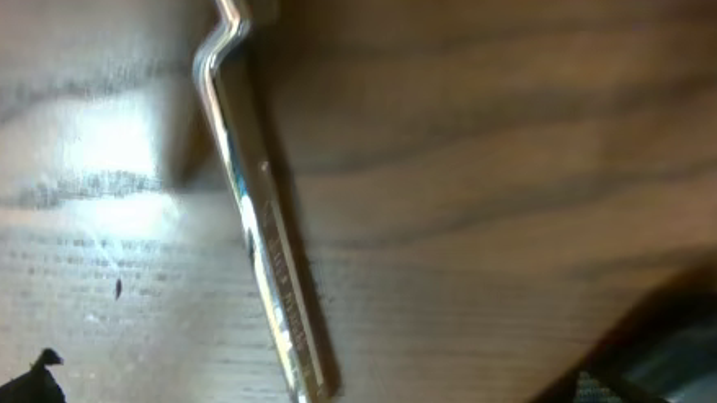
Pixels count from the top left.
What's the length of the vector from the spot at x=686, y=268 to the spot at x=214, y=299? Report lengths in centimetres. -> Around 11.5 centimetres.
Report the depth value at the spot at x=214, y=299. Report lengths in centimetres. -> Close to 13.3 centimetres.
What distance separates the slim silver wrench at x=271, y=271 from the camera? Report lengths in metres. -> 0.120 metres from the camera.
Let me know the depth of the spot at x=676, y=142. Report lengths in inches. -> It's 4.4 inches away.
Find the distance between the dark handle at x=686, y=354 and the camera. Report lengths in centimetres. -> Somewhere near 12.9 centimetres.
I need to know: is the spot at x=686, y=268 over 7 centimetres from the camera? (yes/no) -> yes
